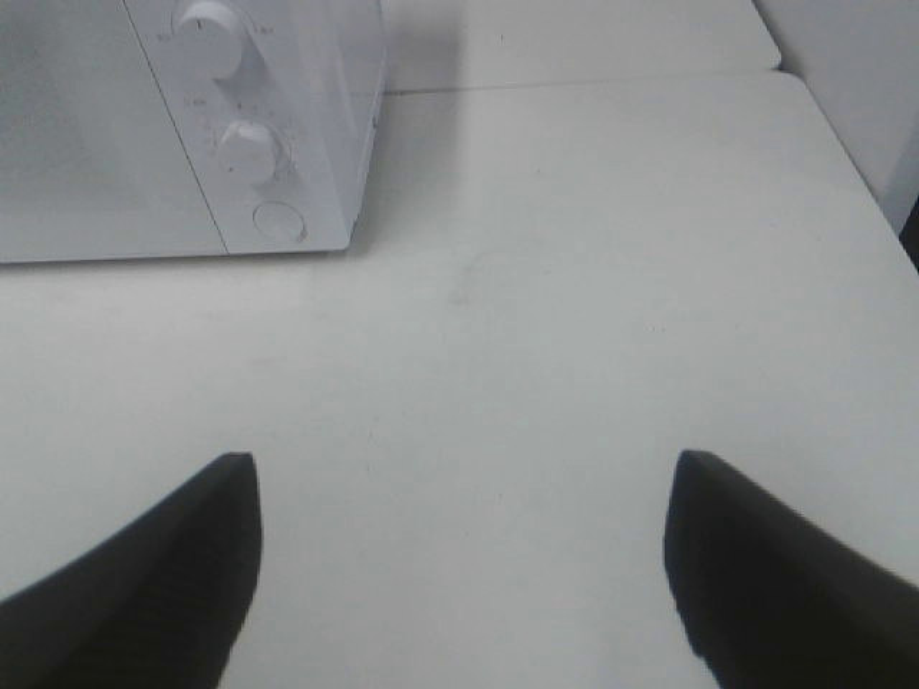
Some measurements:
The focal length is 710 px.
1. In the photo, does the microwave at (174, 128) sit to the right or to the left of the fingertips?
left
2. Would you say the button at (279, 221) sits to the right of the claw?
No
